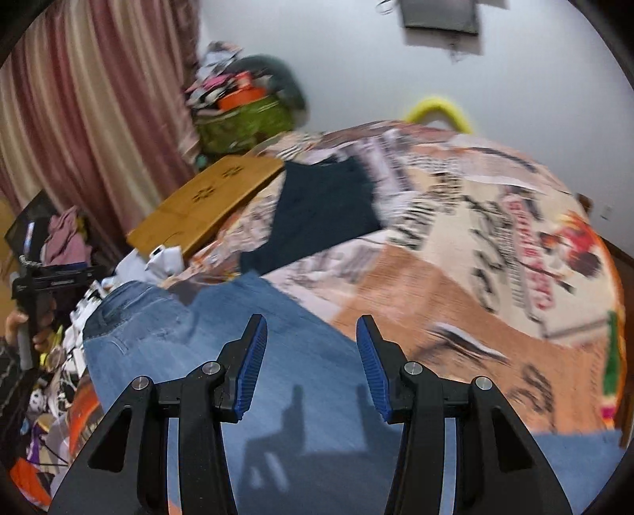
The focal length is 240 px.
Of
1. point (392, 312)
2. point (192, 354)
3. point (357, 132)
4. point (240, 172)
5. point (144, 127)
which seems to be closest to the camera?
point (192, 354)

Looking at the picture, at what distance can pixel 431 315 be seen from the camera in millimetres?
251

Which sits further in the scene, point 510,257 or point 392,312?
point 510,257

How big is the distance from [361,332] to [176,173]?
1736 millimetres

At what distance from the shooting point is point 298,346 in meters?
0.219

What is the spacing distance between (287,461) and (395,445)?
0.085 meters

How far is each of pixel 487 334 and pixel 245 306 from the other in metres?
0.297

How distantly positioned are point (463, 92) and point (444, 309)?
1282 mm

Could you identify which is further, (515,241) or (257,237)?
(257,237)

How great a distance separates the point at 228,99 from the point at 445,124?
124.9cm

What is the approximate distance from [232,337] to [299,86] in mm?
1605

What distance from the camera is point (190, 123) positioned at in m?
1.431

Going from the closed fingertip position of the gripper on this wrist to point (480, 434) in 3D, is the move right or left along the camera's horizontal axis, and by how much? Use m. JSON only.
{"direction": "right", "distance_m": 0.046}

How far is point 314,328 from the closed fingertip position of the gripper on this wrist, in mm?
100

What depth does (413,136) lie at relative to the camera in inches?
21.49

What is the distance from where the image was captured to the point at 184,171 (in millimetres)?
1458

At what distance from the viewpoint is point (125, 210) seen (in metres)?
1.196

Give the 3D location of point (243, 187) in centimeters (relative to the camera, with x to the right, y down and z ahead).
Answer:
(-19.4, -22.1, 67.6)

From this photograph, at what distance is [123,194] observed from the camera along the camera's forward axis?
3.783 ft

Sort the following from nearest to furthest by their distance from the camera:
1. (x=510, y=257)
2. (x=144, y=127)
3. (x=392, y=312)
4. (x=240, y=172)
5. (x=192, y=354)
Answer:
(x=192, y=354) → (x=392, y=312) → (x=510, y=257) → (x=240, y=172) → (x=144, y=127)

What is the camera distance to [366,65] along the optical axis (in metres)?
1.024

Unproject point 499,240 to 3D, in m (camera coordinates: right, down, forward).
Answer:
(0.318, -0.038, 0.322)

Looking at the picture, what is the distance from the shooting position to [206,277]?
41.5cm

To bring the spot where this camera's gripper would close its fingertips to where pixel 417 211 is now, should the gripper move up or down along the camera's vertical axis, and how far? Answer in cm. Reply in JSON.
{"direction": "up", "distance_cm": 11.2}

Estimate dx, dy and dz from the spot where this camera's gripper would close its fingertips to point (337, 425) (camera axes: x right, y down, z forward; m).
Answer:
(0.020, 0.095, 0.037)

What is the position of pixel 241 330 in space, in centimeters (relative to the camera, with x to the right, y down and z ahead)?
(-7.1, 6.9, 23.8)

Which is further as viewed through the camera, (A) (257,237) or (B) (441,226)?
(A) (257,237)
